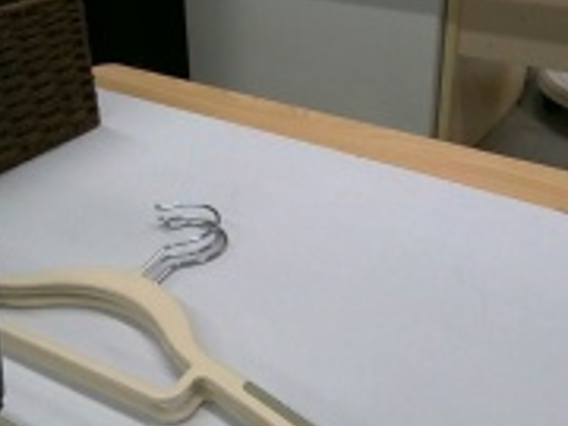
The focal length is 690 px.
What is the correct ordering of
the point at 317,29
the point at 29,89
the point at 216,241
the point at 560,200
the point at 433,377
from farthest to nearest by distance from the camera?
the point at 317,29, the point at 29,89, the point at 560,200, the point at 216,241, the point at 433,377

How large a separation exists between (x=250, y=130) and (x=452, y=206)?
0.193m

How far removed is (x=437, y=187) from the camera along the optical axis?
0.490 meters

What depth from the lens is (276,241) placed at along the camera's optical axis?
44.1 cm

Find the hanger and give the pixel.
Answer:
(140, 317)

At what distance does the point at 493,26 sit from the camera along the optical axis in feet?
4.925

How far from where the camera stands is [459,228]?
44.5 cm

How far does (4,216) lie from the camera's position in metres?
0.478

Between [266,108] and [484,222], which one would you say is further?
[266,108]

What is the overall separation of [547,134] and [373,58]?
585mm

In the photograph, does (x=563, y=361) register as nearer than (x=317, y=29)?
Yes

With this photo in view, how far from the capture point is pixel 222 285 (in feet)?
1.319

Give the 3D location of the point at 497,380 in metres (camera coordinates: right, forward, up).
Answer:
(0.102, 0.332, -0.081)

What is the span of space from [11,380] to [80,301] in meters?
0.063

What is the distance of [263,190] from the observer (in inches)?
19.58

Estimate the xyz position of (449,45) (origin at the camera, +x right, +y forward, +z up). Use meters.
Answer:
(0.367, 1.554, 0.372)

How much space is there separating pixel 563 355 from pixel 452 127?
4.515 feet

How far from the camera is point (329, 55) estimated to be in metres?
1.689
